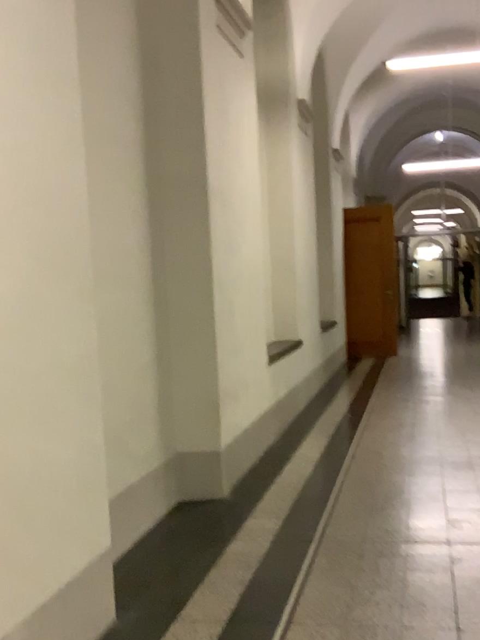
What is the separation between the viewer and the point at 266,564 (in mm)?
3808

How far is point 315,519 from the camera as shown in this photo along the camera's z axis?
4.45 meters

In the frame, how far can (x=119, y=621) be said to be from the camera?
3.23 metres

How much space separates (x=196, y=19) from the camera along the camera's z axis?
16.5 ft

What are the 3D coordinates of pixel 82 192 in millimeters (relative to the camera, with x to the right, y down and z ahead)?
(-552, -445, 3088)

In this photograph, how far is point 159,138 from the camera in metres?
4.92

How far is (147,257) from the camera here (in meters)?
4.88

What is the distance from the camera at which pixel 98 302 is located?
143 inches

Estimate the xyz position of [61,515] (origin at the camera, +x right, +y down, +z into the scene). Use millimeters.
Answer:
(-578, 633, 2793)

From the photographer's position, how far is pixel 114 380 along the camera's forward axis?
3.74m

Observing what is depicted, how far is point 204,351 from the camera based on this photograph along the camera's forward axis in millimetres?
4965

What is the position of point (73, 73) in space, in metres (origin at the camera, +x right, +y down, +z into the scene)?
(-0.57, -0.85, 3.07)
